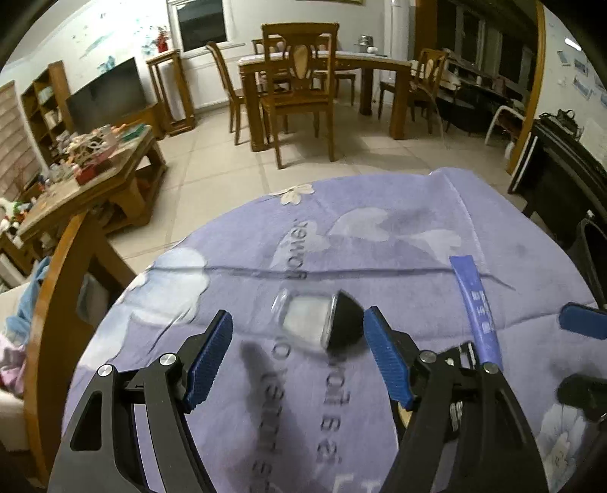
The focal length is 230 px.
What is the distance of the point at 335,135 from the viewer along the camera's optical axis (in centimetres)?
185.5

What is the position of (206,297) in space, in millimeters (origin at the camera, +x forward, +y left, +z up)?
(138, 58, -27)

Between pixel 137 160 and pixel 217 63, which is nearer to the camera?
pixel 137 160

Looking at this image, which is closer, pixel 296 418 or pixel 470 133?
pixel 296 418

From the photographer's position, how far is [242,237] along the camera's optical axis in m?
0.17

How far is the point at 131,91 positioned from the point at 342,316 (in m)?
3.18

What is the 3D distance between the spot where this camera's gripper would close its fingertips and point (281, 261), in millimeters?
39

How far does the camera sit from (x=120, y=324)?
0.12 m

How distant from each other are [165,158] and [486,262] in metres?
2.43

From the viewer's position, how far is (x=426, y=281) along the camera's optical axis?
0.14 m

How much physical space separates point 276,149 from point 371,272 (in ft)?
4.88

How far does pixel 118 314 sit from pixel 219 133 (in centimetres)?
242.9

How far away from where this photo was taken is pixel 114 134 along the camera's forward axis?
3.604ft

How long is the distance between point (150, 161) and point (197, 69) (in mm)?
1632

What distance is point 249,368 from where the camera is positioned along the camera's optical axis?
0.373 ft

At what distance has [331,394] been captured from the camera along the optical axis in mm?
105

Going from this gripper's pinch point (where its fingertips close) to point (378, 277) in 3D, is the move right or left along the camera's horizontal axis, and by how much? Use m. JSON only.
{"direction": "right", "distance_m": 0.052}

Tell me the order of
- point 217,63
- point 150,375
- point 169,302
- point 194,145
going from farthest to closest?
1. point 194,145
2. point 217,63
3. point 169,302
4. point 150,375

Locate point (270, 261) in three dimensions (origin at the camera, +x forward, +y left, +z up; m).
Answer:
(0.153, 0.018, -0.004)

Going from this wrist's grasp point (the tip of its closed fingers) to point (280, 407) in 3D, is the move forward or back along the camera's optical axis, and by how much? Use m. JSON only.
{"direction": "back", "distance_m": 0.030}

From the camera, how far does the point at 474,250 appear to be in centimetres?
15.2

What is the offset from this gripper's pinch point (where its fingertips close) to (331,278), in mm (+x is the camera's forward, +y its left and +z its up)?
(15, -21, 20)

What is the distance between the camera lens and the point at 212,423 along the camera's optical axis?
94 millimetres

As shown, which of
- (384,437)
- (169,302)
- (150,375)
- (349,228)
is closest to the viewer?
(150,375)

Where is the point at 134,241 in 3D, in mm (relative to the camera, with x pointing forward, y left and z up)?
(1167, 988, 78)

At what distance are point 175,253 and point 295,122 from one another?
235.1 centimetres
